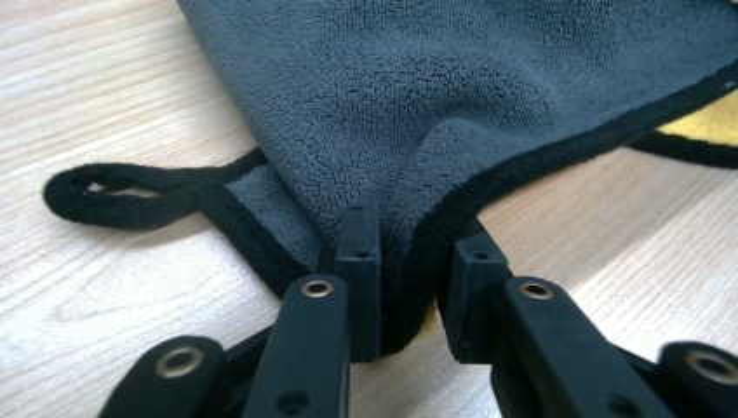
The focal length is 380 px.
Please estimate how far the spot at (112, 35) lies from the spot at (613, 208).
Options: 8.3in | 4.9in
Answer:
8.3in
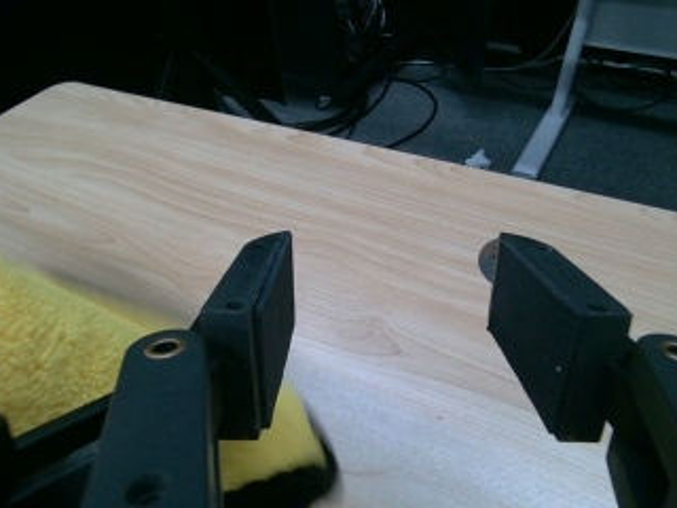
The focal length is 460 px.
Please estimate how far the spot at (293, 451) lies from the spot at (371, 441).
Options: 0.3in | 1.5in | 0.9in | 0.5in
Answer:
1.5in
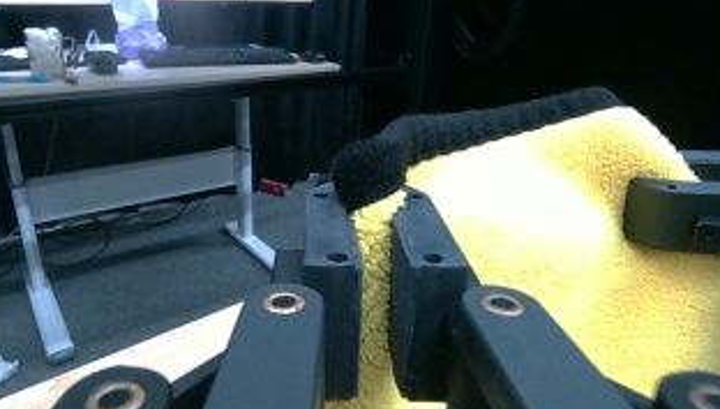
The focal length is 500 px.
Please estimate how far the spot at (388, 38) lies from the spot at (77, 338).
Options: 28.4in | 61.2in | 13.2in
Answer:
61.2in
